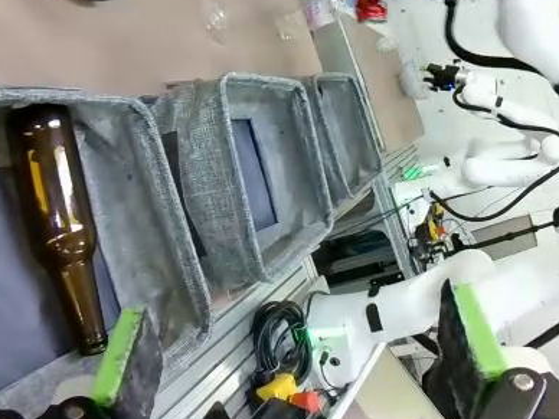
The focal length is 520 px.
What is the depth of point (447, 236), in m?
2.36
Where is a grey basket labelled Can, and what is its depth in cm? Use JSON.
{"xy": [199, 113], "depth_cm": 50.5}
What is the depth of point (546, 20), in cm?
68.8
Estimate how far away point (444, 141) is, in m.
3.36
